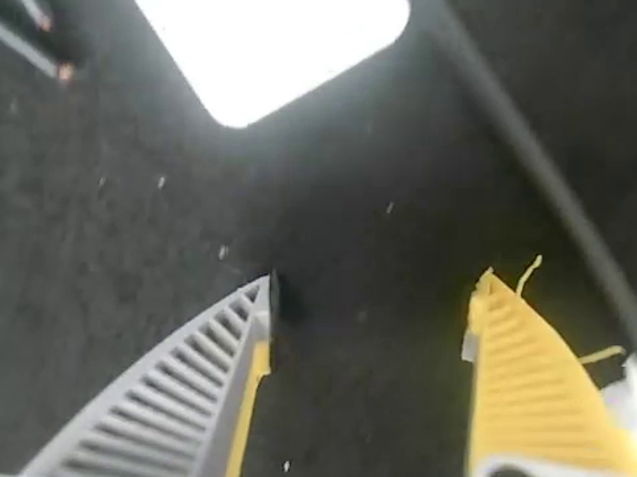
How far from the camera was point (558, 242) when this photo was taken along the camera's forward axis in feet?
0.37

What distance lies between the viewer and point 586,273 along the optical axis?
0.380 ft

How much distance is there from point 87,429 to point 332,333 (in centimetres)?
4.9

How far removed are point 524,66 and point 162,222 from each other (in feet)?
0.22

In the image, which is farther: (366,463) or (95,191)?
(366,463)

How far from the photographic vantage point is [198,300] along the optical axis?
11.6cm

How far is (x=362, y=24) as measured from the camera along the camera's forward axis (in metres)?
0.07

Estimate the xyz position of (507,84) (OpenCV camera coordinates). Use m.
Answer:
(0.032, -0.026, 0.098)

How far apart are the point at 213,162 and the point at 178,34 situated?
0.101 ft

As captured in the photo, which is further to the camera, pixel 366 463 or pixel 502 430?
pixel 366 463

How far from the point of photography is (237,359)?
102 millimetres

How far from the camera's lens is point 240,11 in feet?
0.24

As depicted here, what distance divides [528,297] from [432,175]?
34 mm

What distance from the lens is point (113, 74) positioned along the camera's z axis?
95 millimetres

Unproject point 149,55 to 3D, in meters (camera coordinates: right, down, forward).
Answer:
(-0.027, -0.029, 0.094)

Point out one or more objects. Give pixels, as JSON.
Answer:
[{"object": "black cable", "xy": [524, 154]}]

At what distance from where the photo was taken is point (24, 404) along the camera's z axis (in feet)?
0.41

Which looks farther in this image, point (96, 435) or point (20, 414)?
point (20, 414)
